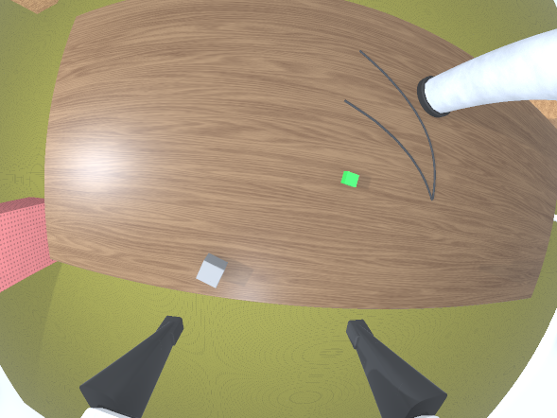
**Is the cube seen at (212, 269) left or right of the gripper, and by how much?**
9.5 centimetres to the left.

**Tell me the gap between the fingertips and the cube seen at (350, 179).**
About 32.9 centimetres.

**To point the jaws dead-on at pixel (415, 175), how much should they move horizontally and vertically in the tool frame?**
29.7 centimetres to the right, 10.7 centimetres up.

